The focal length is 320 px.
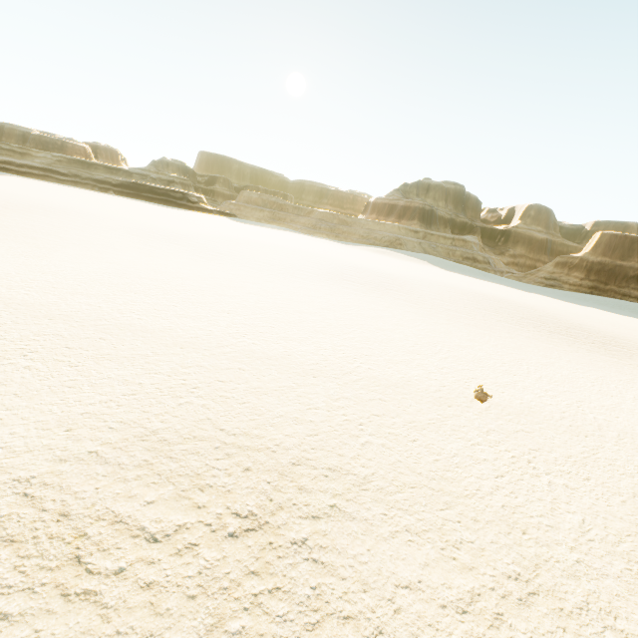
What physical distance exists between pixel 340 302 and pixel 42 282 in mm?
12924

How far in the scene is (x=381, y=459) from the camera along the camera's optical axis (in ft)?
19.6

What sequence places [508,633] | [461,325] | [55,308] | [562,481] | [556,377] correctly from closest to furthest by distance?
[508,633], [562,481], [55,308], [556,377], [461,325]

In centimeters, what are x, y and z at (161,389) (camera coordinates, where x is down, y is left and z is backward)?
(148, 330, -670)

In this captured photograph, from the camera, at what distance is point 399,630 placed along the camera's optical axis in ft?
11.2

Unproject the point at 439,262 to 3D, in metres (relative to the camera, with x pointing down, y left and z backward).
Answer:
(-12.92, -27.56, -73.19)

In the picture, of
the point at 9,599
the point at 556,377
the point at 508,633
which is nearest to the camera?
the point at 9,599

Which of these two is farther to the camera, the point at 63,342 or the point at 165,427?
the point at 63,342

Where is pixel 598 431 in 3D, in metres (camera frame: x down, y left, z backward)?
(3.15, -7.85, -8.96)

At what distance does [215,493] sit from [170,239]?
93.2 ft

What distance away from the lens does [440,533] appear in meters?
4.67

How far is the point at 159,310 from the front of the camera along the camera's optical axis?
36.4 ft

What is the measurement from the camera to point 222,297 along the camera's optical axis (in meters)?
14.2

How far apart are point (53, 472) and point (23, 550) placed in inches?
44.7

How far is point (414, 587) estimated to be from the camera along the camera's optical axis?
387 centimetres

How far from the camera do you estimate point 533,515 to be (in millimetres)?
5387

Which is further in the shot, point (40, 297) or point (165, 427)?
point (40, 297)

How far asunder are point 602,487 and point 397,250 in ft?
247

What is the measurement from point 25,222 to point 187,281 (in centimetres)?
1605

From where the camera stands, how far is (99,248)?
18.8 m

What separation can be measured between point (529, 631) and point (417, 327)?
13080 millimetres

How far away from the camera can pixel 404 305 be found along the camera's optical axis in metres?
21.0
